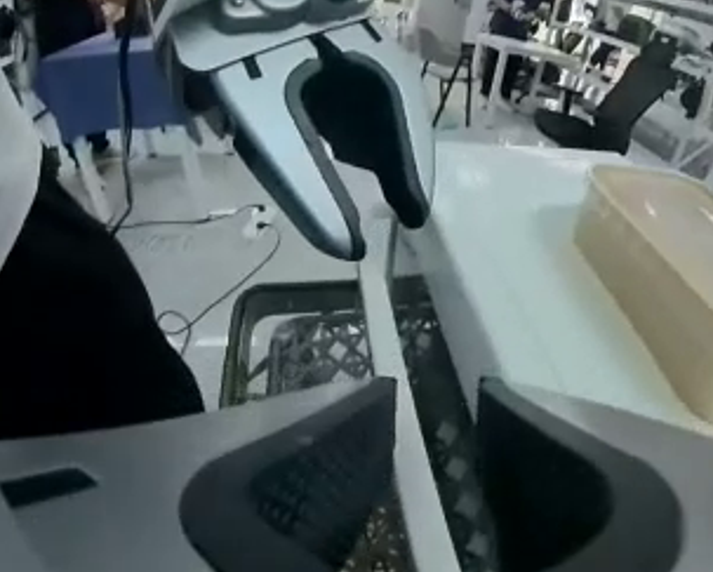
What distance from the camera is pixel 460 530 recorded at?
32.8cm

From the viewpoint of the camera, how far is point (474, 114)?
9.851 ft

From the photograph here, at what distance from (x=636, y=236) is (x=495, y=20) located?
357.0 cm

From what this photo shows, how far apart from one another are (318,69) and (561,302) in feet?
0.56

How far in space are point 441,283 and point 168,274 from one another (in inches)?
64.26

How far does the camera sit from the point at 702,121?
1448mm

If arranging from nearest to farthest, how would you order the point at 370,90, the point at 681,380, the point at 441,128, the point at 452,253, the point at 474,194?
the point at 681,380
the point at 370,90
the point at 452,253
the point at 474,194
the point at 441,128

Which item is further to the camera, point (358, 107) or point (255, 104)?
point (358, 107)

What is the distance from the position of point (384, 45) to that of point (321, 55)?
1.36 inches

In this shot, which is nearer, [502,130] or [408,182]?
[408,182]

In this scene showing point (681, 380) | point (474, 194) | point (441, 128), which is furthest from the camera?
point (441, 128)

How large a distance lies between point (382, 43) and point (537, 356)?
178mm

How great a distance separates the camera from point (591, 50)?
2.44 meters

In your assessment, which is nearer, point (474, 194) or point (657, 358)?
point (657, 358)

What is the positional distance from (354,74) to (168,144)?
2599mm

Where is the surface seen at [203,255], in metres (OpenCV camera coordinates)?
(-0.706, -0.124, 1.657)

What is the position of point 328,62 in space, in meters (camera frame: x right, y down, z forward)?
(-0.019, -0.113, 0.164)

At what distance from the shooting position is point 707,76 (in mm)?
1249

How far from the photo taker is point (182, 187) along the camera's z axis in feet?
6.64

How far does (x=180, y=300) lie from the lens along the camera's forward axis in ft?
4.89

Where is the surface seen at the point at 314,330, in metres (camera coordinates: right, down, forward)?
(-0.057, 0.060, 0.493)

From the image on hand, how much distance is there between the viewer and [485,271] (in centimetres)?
18.7

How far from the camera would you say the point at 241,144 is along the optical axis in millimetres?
154
